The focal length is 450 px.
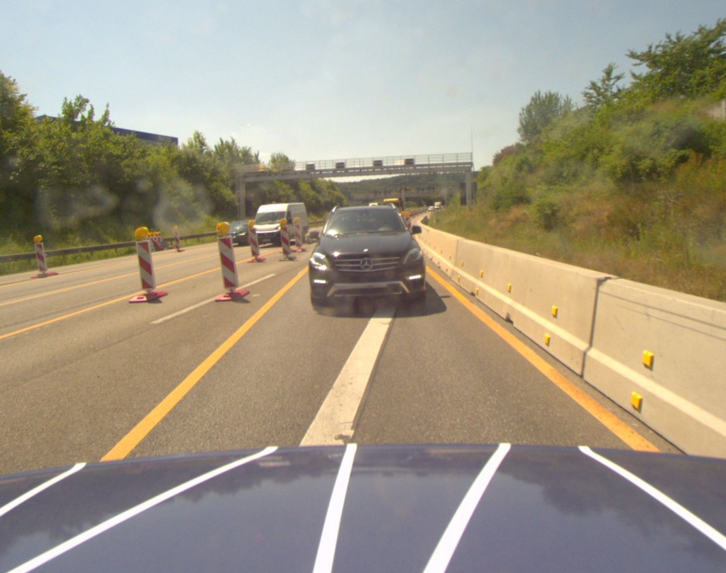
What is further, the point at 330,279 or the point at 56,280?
the point at 56,280

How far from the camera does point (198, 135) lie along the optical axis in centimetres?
5809

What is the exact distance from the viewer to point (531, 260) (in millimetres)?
13491

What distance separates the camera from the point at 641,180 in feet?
53.1

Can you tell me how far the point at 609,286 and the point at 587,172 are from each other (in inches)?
417

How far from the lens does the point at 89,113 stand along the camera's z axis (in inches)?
1414

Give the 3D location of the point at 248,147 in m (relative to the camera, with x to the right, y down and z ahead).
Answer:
(-17.41, -21.23, 65.81)

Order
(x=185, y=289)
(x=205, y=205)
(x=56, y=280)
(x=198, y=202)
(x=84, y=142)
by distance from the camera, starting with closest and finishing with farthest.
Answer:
(x=185, y=289) → (x=56, y=280) → (x=84, y=142) → (x=198, y=202) → (x=205, y=205)

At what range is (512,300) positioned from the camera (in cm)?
625

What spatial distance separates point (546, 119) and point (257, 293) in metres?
46.4

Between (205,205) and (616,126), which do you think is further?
(205,205)

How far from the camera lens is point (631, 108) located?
68.1 ft

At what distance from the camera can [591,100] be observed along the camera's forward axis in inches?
1123

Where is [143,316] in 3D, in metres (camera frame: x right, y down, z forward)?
(-4.20, 0.52, 8.70)

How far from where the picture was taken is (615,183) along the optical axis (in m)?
15.9

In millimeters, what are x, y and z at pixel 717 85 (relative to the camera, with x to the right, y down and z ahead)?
(19494, -11100, 23945)

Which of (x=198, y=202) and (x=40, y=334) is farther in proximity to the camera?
(x=198, y=202)

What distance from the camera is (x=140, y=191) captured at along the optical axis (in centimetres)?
3612

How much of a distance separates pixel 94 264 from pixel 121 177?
18.0 metres

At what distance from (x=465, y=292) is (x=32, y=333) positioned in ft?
24.9

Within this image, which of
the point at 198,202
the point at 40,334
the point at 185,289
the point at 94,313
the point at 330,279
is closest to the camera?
the point at 330,279

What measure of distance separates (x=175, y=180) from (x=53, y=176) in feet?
57.5

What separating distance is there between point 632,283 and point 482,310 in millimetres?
4075
